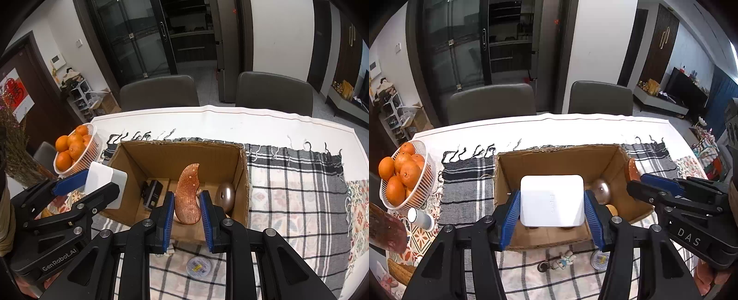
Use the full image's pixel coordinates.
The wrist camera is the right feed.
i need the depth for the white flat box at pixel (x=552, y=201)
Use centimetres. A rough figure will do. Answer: Around 11 cm.
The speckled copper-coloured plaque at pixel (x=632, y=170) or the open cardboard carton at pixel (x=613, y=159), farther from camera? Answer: The open cardboard carton.
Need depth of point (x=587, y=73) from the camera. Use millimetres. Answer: Around 1200 mm.
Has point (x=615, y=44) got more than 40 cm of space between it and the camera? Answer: Yep.
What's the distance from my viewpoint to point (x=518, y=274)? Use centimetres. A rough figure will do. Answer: Around 21 cm.
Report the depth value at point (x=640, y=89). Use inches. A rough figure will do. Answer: Around 80 in.
